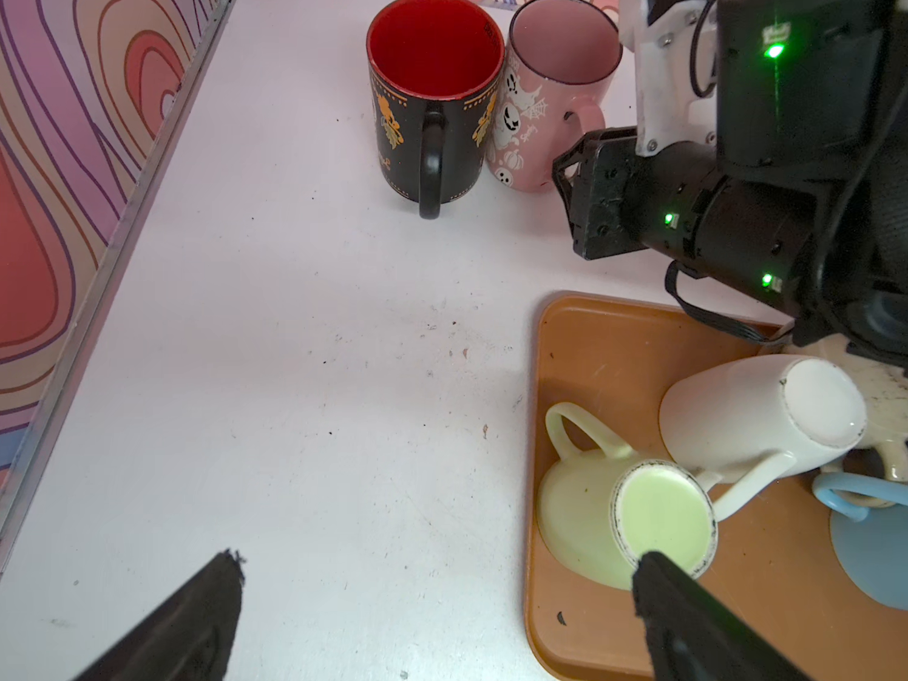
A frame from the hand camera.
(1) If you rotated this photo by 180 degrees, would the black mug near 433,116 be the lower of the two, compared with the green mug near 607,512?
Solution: yes
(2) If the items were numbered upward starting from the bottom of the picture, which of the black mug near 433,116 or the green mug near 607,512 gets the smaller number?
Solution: the green mug
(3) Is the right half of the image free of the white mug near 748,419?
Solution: no
